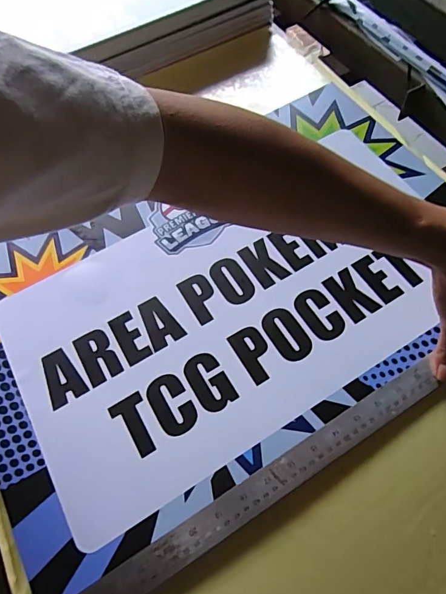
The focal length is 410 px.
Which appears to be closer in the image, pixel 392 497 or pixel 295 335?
pixel 392 497

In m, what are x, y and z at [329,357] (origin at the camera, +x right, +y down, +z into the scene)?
(0.110, 0.062, 0.416)

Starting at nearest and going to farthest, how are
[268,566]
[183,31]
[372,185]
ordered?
1. [372,185]
2. [268,566]
3. [183,31]

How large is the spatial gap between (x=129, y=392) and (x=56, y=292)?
15.1 centimetres

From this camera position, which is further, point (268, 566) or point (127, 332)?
point (127, 332)

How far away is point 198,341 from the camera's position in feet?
1.435

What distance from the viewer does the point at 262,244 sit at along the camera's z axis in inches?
18.99

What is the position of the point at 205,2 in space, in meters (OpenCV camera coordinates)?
(-0.023, -0.424, 0.594)

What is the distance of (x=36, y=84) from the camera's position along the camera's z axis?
0.208 metres

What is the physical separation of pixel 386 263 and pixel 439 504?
24.5 centimetres

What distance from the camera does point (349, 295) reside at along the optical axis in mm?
446

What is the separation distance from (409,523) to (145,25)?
685mm

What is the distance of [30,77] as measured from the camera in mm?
207

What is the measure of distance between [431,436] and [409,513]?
70 mm

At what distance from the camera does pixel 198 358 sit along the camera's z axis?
0.428m

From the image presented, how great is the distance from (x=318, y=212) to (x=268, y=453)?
22.1 cm

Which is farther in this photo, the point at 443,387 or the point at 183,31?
the point at 183,31

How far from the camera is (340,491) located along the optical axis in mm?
363

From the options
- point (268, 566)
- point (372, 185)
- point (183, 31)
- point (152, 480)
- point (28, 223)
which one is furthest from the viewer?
point (183, 31)

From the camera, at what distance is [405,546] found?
0.338 m

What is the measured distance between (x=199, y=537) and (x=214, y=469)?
0.180 ft

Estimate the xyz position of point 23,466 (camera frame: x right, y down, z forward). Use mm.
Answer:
(-186, 159, 395)

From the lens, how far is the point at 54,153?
0.218 metres
